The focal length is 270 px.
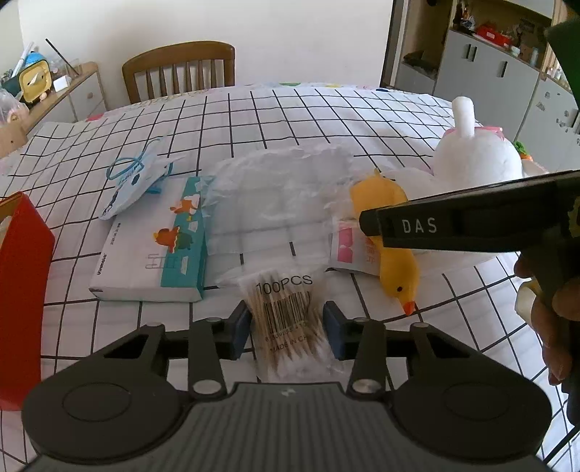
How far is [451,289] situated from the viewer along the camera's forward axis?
0.179 m

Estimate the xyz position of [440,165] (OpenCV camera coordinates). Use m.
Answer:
(0.150, -0.075, 0.229)

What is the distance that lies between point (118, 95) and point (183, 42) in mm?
346

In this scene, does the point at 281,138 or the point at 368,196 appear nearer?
the point at 368,196

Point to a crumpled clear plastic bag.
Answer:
[283,192]

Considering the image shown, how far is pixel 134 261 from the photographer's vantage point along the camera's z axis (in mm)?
163

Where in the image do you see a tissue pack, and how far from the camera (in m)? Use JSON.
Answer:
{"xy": [156, 254], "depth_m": 0.167}

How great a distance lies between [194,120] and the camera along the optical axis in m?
0.338

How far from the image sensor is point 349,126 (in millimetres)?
337

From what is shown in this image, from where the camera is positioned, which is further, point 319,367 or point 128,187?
point 128,187

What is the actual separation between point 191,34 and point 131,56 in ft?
0.832

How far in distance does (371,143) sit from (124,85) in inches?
41.65

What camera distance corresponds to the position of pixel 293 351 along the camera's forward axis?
0.134 metres

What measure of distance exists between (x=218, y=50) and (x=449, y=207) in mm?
954

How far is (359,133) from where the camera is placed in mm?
326

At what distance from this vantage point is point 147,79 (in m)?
0.811

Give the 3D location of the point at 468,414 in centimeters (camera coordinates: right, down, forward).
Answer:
(4.1, 3.9, 4.2)

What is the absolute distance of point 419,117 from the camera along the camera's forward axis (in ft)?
1.267

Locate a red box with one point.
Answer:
[22,283]

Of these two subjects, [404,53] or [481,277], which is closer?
[481,277]

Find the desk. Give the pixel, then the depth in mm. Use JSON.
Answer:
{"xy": [326, 120], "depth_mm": 345}
